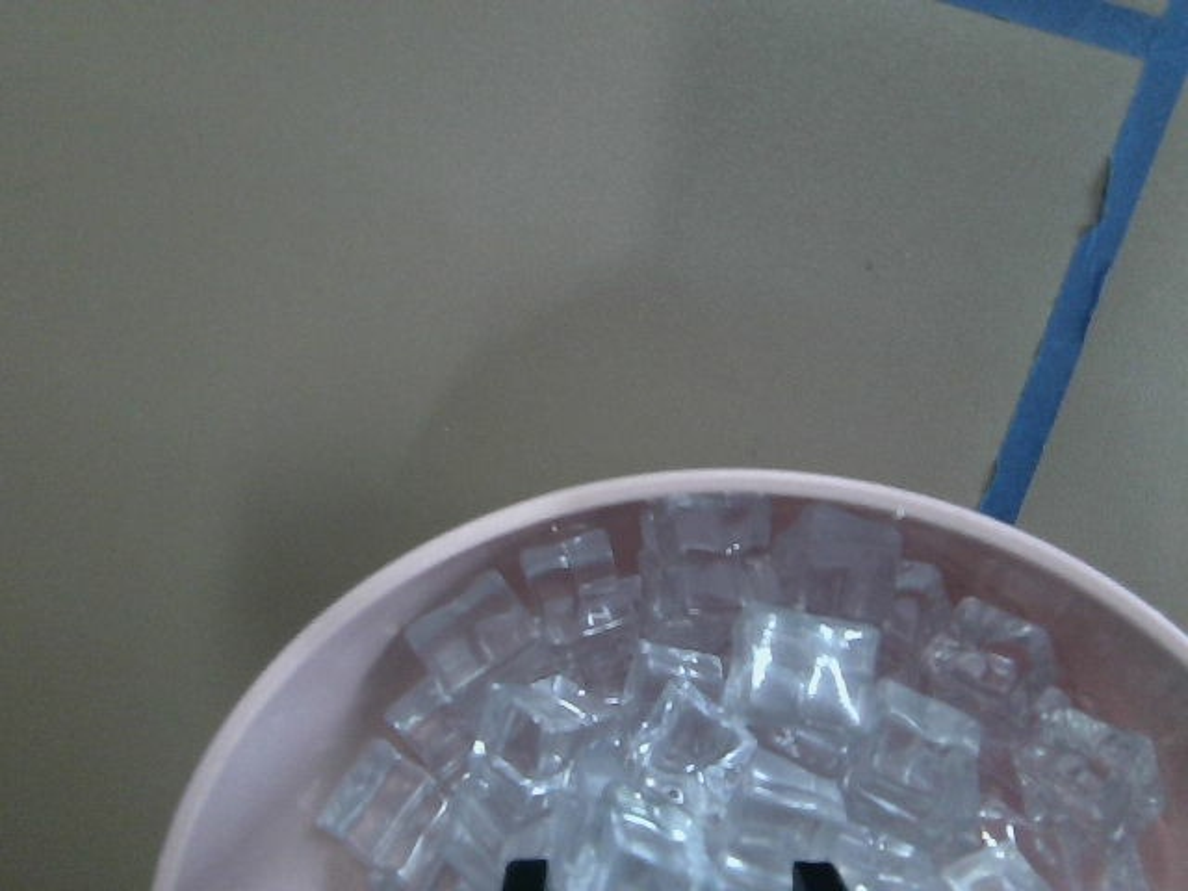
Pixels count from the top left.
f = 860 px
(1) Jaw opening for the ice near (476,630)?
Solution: 24 mm.
